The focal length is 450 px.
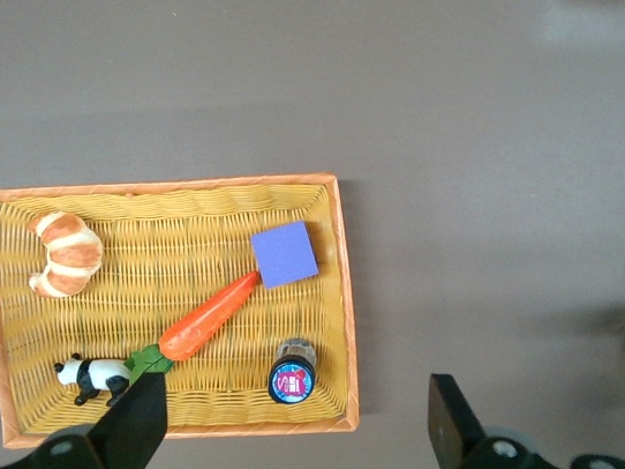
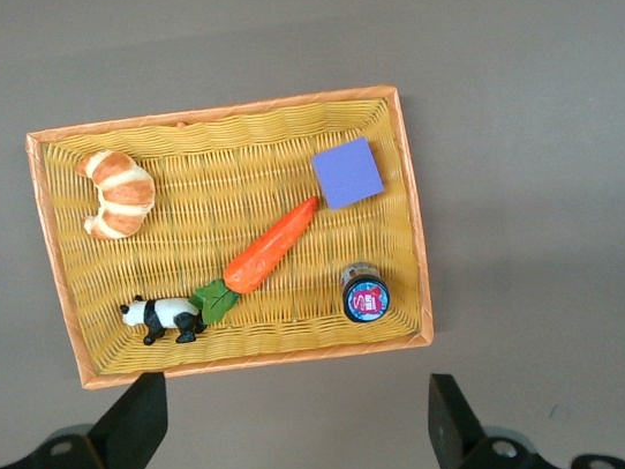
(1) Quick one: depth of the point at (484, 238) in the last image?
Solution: about 534 mm
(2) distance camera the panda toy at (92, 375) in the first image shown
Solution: about 520 mm
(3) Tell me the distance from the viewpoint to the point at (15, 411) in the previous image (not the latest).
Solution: about 504 mm
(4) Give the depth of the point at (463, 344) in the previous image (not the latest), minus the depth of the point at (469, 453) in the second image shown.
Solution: 433 mm
